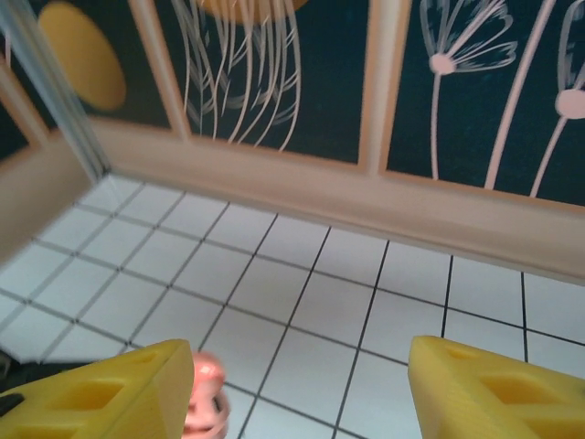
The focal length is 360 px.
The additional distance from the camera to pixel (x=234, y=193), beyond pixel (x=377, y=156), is 16.4 centimetres.
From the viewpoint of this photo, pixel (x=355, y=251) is 58.5 centimetres away.
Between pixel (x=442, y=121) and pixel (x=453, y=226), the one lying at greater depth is pixel (x=453, y=226).
